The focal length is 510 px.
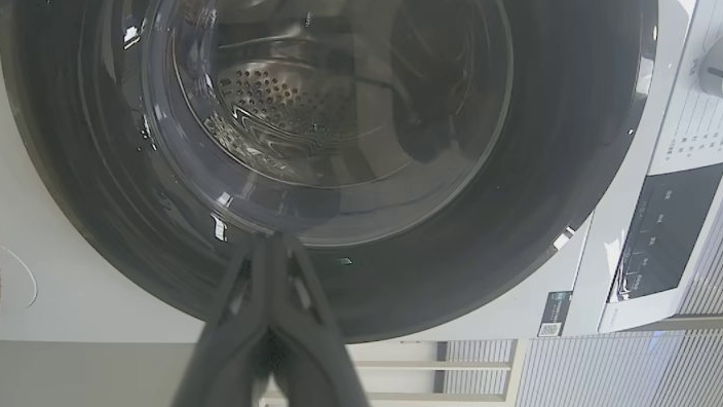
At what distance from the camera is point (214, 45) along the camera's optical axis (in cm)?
38.6

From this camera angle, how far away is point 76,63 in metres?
0.33

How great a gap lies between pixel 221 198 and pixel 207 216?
0.89 inches

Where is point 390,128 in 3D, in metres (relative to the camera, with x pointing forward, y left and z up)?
(0.425, -0.024, 0.062)

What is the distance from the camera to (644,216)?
0.48m

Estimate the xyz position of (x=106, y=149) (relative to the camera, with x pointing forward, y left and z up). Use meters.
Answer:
(0.363, 0.198, 0.040)

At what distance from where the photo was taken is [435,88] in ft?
1.31

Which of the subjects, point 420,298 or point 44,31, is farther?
point 420,298

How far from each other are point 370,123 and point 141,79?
19.1cm

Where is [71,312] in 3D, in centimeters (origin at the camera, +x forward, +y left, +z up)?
(51.2, 31.3, -12.2)

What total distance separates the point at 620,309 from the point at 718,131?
0.653ft

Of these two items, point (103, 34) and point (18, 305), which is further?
point (18, 305)

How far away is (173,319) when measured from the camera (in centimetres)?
52.0

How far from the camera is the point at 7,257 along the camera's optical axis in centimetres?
46.3

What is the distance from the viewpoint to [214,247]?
1.420 ft

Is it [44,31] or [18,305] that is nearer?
[44,31]

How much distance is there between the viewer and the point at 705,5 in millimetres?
375

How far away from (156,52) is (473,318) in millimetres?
392

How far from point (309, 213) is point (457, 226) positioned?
12.9 cm

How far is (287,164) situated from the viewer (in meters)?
0.45

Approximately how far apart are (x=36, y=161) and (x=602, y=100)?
41.8 cm
